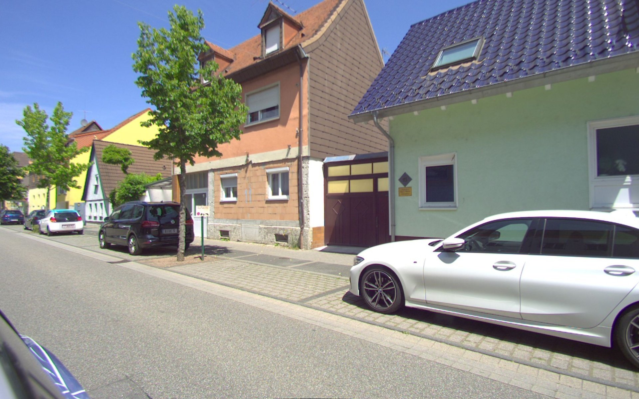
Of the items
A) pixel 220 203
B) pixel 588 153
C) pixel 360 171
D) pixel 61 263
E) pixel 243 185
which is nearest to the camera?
pixel 588 153

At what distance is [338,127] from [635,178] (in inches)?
353

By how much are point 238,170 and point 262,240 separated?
10.8 ft

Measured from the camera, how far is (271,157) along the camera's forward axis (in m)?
13.0

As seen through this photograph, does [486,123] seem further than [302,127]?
No

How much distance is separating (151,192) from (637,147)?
71.5 ft

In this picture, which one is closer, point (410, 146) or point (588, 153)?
point (588, 153)

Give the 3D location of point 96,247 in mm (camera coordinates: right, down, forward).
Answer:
(-8303, 1836, 12623)

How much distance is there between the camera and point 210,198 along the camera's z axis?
1570cm

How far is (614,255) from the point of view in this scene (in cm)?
311

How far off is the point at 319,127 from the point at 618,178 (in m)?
8.46

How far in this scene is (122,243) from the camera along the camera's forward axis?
11376 mm

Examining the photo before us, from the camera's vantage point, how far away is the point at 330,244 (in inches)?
492

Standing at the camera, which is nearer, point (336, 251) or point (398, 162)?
point (398, 162)

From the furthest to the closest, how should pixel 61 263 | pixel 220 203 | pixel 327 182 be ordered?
pixel 220 203
pixel 327 182
pixel 61 263

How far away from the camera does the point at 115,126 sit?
37.7m

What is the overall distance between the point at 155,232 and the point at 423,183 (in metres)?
8.25

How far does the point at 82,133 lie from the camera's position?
38613 mm

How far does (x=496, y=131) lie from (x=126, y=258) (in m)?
10.5

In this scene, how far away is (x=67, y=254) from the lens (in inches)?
426

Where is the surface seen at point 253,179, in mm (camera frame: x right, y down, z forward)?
(-2521, -774, 13710)

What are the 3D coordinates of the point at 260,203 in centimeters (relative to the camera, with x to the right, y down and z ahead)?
(-218, 22, 1342)

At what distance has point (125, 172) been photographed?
22679 millimetres
